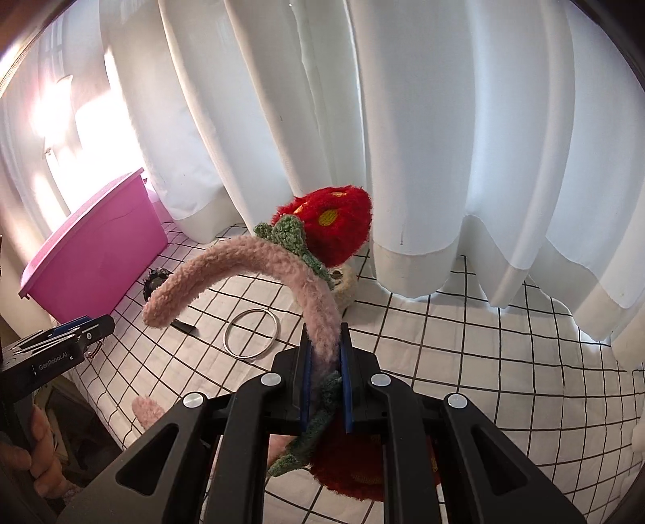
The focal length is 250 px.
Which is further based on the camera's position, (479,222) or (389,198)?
(479,222)

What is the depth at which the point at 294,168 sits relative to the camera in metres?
0.223

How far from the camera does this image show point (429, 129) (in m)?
0.151

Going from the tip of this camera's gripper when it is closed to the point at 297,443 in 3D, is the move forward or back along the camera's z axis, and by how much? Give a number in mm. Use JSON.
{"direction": "back", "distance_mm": 48}

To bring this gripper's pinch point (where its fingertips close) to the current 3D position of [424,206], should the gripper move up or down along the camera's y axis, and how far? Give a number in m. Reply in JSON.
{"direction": "up", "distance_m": 0.096}

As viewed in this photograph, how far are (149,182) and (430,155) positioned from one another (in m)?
0.500

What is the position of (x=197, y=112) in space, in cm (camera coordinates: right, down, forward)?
(-14.4, -18.3, 21.0)

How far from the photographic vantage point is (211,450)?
0.056 meters

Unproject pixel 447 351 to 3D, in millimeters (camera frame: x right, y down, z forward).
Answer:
(128, 80, 227)

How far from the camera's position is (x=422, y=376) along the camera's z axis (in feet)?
0.704

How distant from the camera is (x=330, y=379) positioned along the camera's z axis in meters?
0.093

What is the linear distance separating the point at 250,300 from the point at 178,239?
293 millimetres

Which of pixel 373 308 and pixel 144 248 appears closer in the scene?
pixel 373 308

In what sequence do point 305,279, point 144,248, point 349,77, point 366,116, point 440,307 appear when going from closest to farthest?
point 305,279
point 366,116
point 349,77
point 440,307
point 144,248

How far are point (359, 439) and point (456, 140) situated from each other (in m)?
0.210

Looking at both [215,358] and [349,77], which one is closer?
[349,77]

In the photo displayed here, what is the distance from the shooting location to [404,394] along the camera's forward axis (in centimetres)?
6.9

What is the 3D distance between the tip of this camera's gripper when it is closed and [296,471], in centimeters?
14.6

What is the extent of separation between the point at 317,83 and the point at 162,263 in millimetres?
429

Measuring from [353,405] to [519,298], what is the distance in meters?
0.302

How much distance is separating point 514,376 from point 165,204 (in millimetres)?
581

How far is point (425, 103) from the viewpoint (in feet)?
0.450

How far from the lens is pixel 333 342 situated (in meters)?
0.104

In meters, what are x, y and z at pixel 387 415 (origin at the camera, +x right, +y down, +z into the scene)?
(0.019, 0.043, 0.065)

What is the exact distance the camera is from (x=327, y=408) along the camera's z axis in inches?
3.47

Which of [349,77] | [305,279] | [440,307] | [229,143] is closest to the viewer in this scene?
[305,279]

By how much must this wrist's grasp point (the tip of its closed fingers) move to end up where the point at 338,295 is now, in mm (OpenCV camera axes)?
(13, -14, 134)
